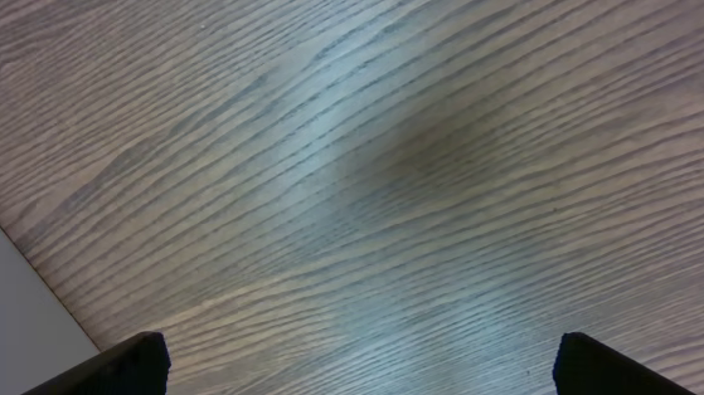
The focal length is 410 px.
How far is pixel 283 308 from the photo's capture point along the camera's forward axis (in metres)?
0.295

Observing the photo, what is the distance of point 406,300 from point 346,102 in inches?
5.53

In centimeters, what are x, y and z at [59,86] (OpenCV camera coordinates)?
(-19.0, -7.3, 26.7)

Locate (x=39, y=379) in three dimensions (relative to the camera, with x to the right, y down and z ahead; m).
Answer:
(-0.207, 0.121, 0.267)

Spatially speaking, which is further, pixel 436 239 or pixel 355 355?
pixel 355 355

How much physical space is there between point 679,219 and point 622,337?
8.9cm

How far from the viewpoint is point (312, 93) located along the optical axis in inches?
10.05

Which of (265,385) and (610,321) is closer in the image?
(610,321)

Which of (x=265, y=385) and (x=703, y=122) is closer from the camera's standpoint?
(x=703, y=122)

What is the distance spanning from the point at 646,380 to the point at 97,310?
1.139 feet

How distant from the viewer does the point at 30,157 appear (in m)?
0.281

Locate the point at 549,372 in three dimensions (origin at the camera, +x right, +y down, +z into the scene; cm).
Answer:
(14.4, 12.8, 29.0)

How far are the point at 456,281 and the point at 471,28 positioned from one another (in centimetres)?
16.1

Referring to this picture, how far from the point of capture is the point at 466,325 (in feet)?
0.939

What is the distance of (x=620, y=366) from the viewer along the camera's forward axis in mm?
72

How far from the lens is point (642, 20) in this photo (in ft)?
0.753

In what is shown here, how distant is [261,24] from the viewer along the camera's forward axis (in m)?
0.247

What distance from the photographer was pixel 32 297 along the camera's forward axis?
0.952ft

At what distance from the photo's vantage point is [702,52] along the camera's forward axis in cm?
23.1

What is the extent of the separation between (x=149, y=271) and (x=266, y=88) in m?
0.159

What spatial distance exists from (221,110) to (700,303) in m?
0.342
